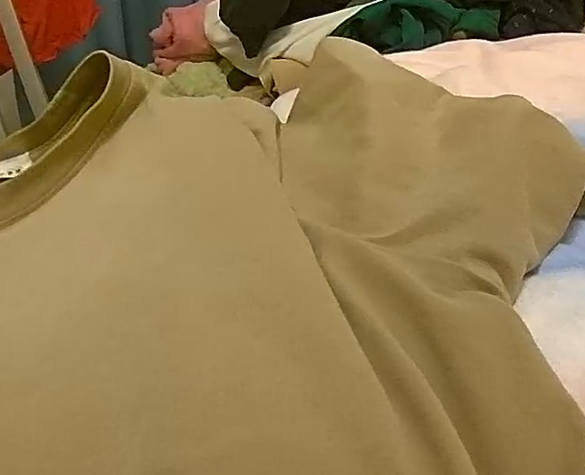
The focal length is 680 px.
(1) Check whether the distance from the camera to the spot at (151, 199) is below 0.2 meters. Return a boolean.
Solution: false
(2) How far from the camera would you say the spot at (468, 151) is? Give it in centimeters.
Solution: Looks like 25.9 centimeters.
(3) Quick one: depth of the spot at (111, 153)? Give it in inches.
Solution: Estimated at 13.6 inches.
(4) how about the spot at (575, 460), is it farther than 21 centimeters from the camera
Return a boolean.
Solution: false
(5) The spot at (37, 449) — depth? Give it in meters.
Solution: Approximately 0.163 meters.
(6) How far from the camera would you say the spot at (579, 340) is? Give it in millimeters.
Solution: Depth: 178 millimeters.
